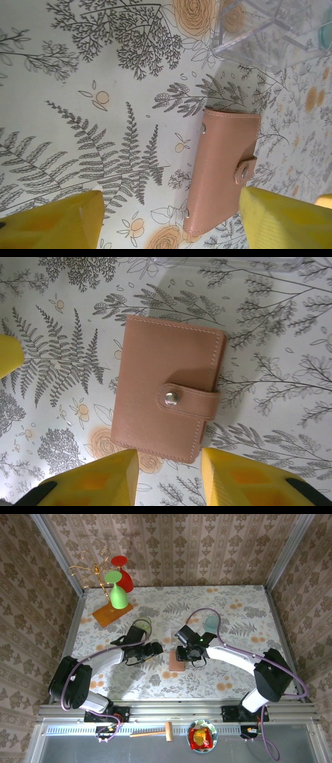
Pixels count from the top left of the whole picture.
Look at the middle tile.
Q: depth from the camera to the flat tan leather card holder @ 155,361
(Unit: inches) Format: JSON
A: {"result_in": 5.7}
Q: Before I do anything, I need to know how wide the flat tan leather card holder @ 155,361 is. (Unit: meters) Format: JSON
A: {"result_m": 0.076}
